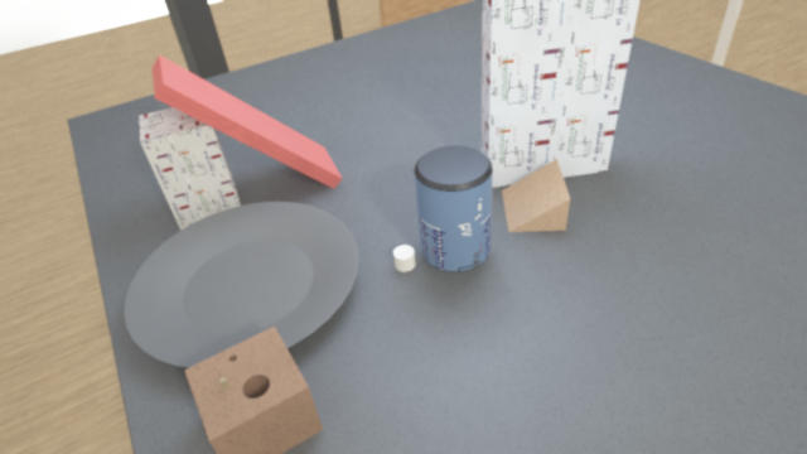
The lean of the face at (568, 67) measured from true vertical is 0°.
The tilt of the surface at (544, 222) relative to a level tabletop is 89°.
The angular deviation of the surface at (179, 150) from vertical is 0°.
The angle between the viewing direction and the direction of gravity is 50°.
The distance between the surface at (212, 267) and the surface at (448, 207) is 270 mm.
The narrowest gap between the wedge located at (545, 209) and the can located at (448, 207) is 28 mm.
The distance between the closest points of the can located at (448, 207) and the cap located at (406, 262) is 9 mm.
